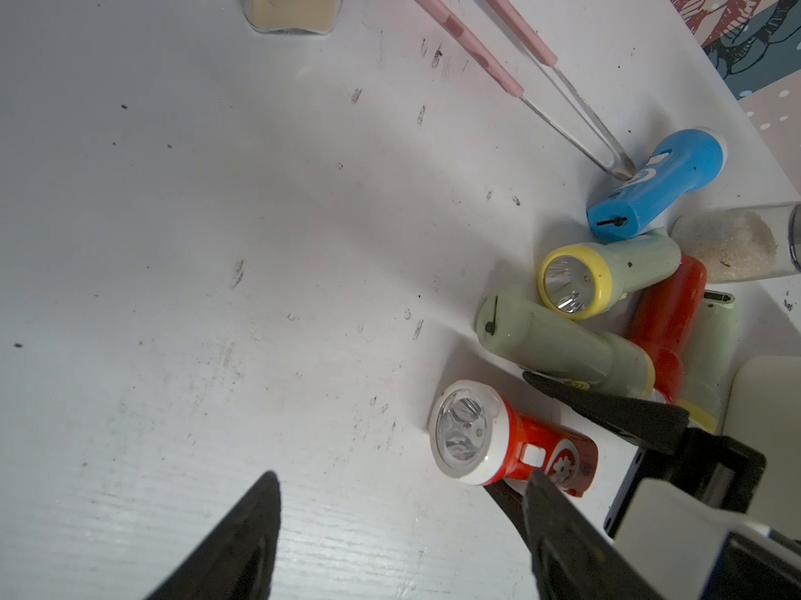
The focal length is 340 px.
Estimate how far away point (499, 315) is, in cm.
19.2
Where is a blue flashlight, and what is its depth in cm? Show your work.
Position in the image: (660, 192)
Edges: (591, 230), (720, 136)
Span in the image = √((720 - 591)² + (230 - 136)²) = 160 px
True span ≈ 11.9 cm
Depth = focal length · true span / span in the image = 340 · 11.9 / 160 = 25.3 cm
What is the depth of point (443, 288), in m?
0.20
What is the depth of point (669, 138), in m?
0.27
